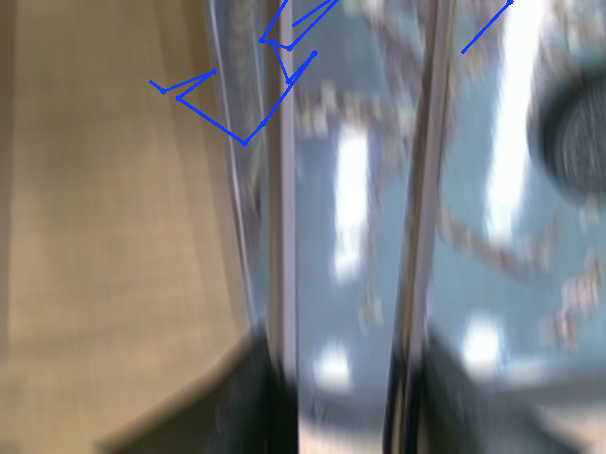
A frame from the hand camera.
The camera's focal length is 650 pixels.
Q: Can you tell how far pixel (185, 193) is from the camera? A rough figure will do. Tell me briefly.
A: Pixel (185, 193) sits about 23 cm away.
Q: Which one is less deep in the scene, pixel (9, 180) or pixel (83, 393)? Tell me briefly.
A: The nearer one is pixel (9, 180).
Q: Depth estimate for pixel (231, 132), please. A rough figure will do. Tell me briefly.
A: It's about 21 cm away.
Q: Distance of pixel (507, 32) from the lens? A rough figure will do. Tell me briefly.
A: It's roughly 20 cm from the lens.
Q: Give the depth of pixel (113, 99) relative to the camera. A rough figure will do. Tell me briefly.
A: Maybe 21 cm.
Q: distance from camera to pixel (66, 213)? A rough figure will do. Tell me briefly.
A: It's roughly 23 cm from the lens.
